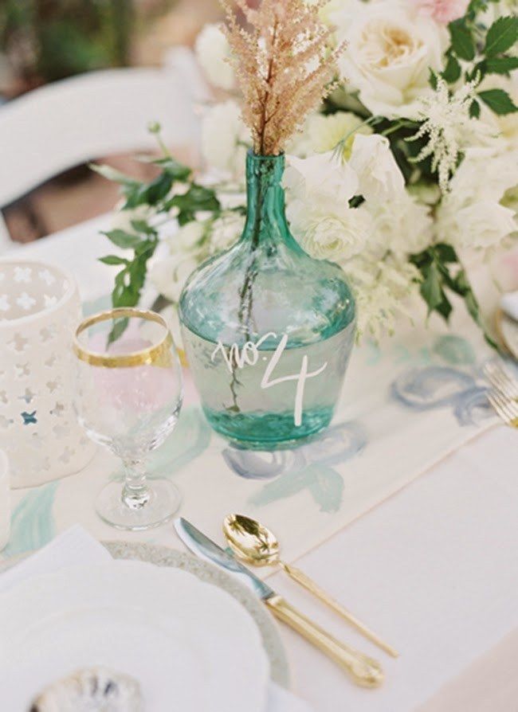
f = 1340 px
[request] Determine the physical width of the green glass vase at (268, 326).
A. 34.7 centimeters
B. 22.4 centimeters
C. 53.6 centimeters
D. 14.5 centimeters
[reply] D
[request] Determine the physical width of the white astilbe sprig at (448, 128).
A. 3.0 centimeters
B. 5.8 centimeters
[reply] B
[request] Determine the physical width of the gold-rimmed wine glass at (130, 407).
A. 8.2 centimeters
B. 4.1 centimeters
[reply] A
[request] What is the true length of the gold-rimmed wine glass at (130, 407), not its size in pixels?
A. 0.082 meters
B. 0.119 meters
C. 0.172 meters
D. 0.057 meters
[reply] C
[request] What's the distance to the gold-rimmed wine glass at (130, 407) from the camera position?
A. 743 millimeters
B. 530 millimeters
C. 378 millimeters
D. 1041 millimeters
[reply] D
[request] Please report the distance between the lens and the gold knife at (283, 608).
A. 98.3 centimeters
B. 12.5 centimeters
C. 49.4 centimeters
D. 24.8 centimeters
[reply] A
